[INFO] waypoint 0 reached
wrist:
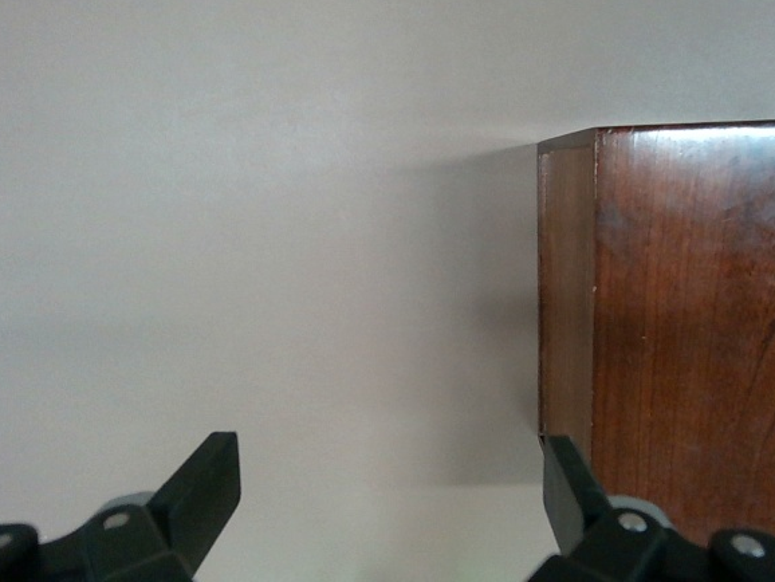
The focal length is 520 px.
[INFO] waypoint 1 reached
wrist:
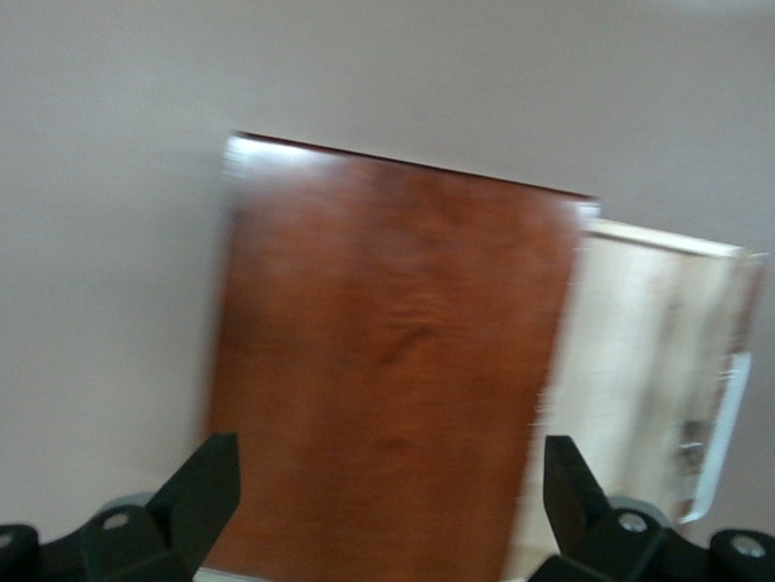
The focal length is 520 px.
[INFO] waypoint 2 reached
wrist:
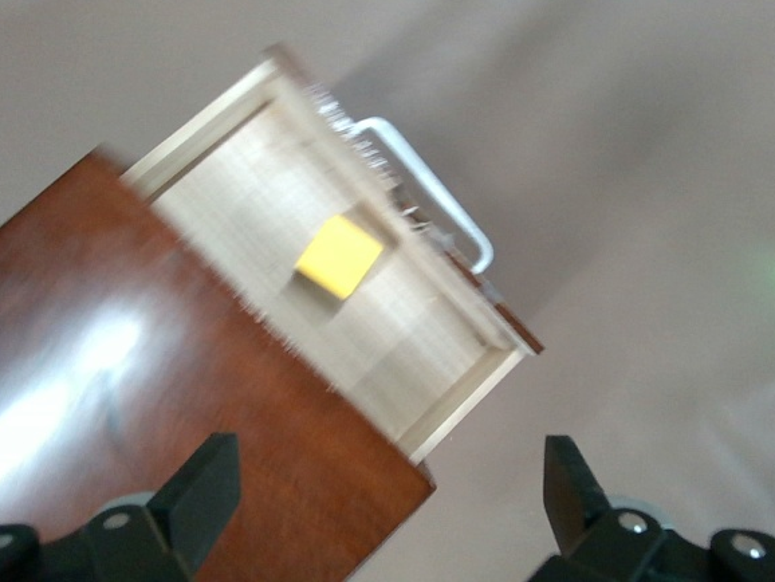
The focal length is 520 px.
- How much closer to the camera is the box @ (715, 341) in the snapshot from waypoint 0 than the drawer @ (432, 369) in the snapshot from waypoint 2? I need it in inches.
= 4.0
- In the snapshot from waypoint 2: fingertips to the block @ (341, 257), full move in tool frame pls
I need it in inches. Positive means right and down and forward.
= [-2.2, -1.9, 10.0]
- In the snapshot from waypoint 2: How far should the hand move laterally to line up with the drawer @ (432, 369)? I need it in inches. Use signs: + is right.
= 0.7
